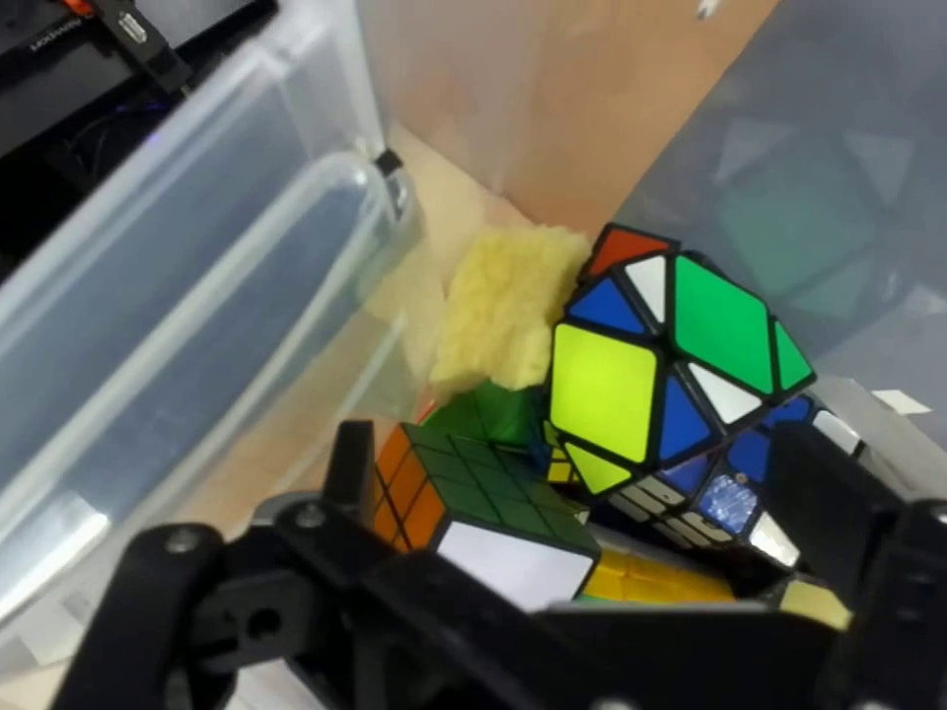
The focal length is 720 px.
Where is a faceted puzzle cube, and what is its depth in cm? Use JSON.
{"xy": [677, 356], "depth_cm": 19.0}
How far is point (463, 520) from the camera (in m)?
0.19
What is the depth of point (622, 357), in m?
0.20
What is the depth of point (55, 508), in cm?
11.4
